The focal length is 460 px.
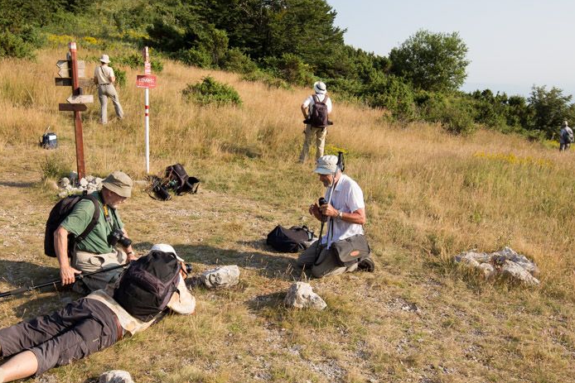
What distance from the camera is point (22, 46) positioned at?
46.9 feet

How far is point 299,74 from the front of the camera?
75.5 feet

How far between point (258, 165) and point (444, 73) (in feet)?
88.7

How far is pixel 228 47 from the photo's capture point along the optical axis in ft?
80.8

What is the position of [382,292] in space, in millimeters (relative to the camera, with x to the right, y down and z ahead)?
(1066, 1146, 5322)

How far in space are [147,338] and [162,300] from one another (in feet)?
1.19

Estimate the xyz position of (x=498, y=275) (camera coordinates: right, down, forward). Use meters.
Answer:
(2.53, 1.01, 5.76)

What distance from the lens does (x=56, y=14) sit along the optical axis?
2984 centimetres

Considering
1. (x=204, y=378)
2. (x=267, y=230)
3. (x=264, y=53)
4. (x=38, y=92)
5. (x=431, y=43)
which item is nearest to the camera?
(x=204, y=378)

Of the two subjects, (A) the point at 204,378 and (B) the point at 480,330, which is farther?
(B) the point at 480,330

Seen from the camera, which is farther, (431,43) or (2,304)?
(431,43)

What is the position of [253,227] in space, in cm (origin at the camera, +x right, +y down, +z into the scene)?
(-51, 54, 699)

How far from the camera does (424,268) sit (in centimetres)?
608

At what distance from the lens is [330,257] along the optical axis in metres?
5.41

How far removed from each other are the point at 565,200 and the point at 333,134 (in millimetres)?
5643

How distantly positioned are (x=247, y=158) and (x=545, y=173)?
669 centimetres

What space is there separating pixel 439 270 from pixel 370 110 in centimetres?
1315

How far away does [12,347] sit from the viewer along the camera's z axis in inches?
132

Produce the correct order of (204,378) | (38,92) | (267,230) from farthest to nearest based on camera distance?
(38,92)
(267,230)
(204,378)

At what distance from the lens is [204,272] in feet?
16.7

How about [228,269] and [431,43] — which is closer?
[228,269]

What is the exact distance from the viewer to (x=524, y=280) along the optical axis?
18.6 feet

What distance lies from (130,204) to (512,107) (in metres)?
24.5
